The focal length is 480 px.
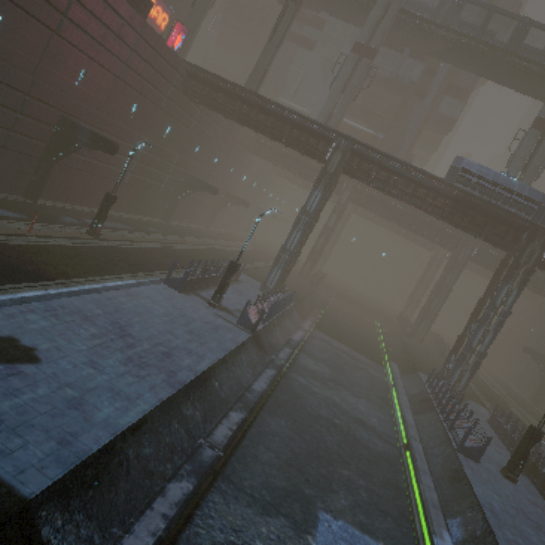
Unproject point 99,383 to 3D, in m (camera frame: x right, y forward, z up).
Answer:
(-4.23, 11.56, -2.65)

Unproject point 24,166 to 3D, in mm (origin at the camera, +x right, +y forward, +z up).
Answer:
(-13088, 24221, 5656)

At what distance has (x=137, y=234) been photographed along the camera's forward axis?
31.1 meters

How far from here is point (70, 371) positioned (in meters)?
11.4

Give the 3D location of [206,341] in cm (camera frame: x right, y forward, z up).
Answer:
(-256, 1824, -257)

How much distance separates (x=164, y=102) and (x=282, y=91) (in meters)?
30.2

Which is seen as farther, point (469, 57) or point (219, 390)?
point (469, 57)

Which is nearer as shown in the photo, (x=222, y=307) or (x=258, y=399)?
(x=258, y=399)

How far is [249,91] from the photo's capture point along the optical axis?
32.1m

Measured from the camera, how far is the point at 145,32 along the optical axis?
27.2 meters

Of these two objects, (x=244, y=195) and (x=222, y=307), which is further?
(x=244, y=195)

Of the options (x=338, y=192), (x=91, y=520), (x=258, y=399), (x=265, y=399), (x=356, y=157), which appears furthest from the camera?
(x=338, y=192)

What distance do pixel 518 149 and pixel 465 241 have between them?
12.3m

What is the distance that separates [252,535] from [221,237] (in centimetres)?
4350

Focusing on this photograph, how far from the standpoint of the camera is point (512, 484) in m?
20.9

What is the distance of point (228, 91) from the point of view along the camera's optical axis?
3296cm

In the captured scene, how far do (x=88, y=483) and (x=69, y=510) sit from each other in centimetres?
67

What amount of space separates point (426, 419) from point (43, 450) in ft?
72.1

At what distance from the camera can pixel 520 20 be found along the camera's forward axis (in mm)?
41036

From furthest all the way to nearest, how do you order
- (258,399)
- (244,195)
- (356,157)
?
(244,195), (356,157), (258,399)

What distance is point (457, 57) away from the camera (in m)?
44.6

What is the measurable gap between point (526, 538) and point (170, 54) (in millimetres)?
31094

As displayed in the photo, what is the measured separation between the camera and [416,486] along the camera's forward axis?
17.9 m
